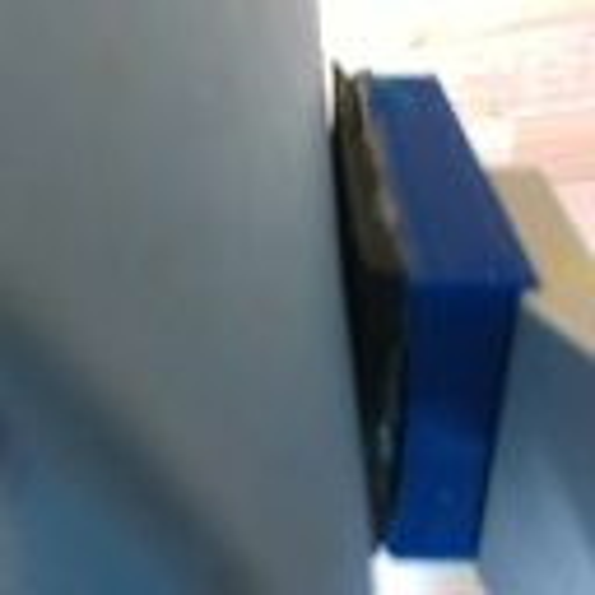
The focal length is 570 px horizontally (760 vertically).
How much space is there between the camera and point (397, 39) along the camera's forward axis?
0.933 feet

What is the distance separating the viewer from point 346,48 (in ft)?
0.93

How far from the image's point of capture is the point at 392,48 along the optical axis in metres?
0.29

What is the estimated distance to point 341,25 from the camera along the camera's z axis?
28.0cm

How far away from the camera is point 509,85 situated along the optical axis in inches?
11.63

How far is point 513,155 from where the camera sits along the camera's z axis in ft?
1.04

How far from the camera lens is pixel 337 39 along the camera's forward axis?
282 millimetres

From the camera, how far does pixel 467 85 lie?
0.967ft

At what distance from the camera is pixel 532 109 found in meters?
0.30

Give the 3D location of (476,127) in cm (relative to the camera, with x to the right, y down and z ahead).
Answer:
(9.5, -6.7, 30.7)
